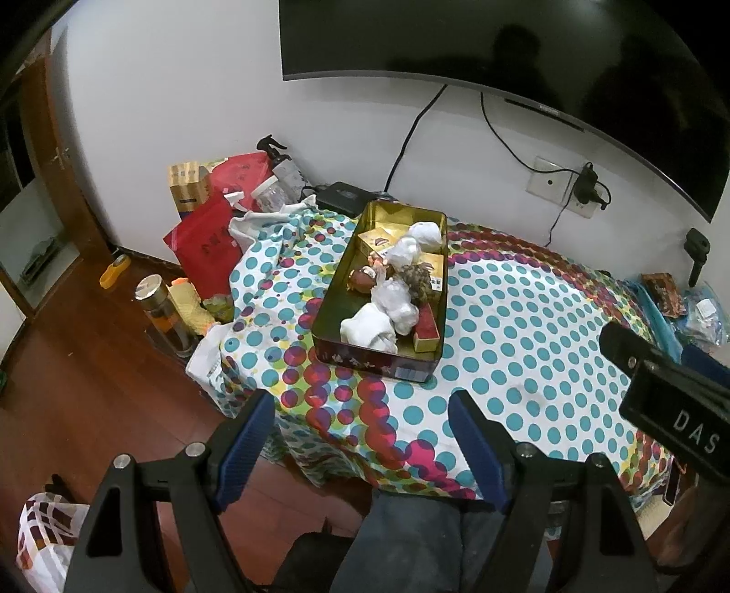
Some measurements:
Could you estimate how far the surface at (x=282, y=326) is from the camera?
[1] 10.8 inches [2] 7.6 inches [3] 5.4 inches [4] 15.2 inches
4
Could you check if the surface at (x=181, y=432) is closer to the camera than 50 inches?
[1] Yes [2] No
1
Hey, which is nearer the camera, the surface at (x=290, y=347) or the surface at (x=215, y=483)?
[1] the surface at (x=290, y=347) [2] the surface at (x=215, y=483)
2
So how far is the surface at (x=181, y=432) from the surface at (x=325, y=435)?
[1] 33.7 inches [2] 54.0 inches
1
